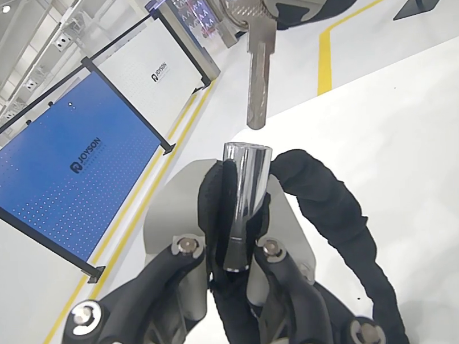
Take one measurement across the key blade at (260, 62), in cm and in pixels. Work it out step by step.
True size ≈ 3.8 cm
Edge pixels: (259, 129), (262, 16)
Size in the image = sqrt((262 - 259)^2 + (129 - 16)^2) = 113 px
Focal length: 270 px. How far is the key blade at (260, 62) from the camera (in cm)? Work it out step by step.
Depth = focal length * true size / size in the image = 270 * 3.8 / 113 = 9.1 cm
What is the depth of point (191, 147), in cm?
269.7
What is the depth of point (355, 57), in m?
1.897
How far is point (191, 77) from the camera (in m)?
3.714
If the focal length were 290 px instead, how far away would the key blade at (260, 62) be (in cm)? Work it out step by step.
Depth = focal length * true size / size in the image = 290 * 3.8 / 113 = 9.8 cm
